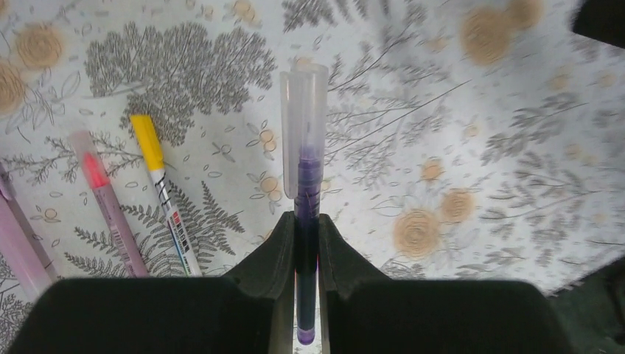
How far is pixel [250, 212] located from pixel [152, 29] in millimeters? 149 millimeters.
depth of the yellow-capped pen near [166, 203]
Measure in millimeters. 225 millimeters.
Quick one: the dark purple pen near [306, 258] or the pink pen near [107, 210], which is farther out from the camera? The pink pen.
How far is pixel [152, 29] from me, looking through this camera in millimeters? 224 millimeters.
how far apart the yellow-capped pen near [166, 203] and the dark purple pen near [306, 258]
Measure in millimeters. 148 millimeters.
